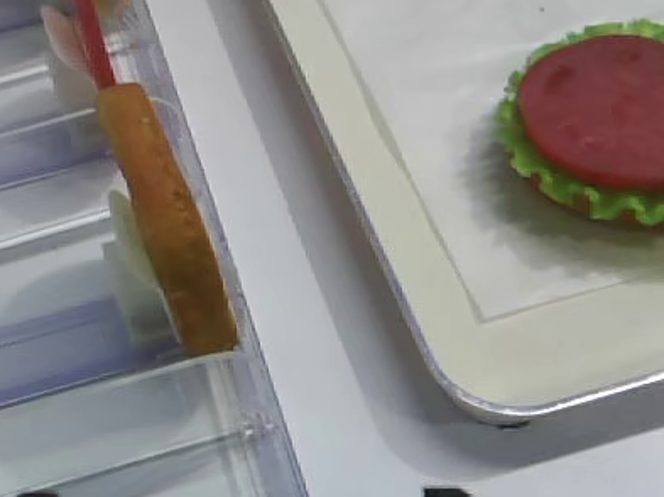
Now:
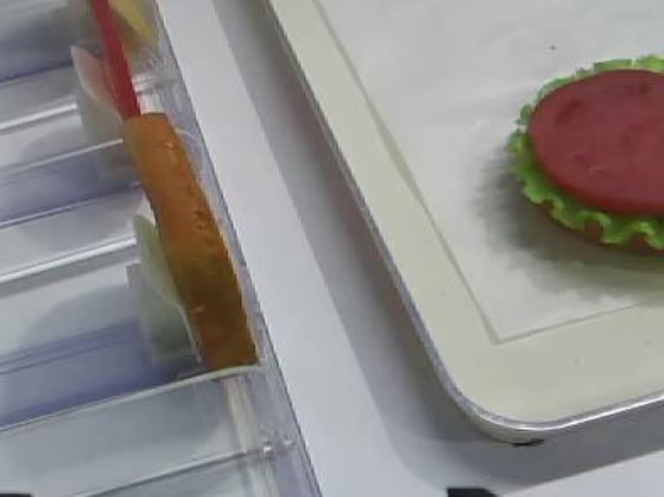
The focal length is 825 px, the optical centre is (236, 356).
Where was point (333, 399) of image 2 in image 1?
[316, 380]
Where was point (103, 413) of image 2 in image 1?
[81, 395]
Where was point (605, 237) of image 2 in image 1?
[594, 213]
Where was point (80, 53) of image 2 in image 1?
[50, 14]
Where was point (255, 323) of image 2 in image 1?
[236, 303]
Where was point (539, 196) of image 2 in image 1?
[527, 169]
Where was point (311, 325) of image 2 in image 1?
[293, 303]
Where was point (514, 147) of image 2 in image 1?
[502, 117]
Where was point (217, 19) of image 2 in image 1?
out of view
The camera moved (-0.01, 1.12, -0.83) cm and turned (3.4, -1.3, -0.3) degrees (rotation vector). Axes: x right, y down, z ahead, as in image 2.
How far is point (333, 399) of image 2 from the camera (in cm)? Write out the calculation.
In image 1: (316, 380)
Lens distortion: small
Without the rotation = (316, 380) rotated by (-3.4, 1.3, 0.3) degrees = (335, 430)
Parallax in y = 430 - 399 = 31 px
Pixels from centre = 430 - 356 = 74 px
Depth = (focal length × move down - pixels from centre × move ahead) / parallax = (825 × 1.12 - 74 × (-0.83)) / 31 = (924 - (-61.42)) / 31 = 985.42 / 31 = 31.8 cm
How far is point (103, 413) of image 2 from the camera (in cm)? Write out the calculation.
In image 1: (81, 395)
Lens distortion: small
Without the rotation = (81, 395) rotated by (-3.4, 1.3, 0.3) degrees = (99, 443)
Parallax in y = 443 - 413 = 30 px
Pixels from centre = 443 - 356 = 87 px
Depth = (focal length × move down - pixels from centre × move ahead) / parallax = (825 × 1.12 - 87 × (-0.83)) / 30 = (924 - (-72.21)) / 30 = 996.21 / 30 = 33.2 cm
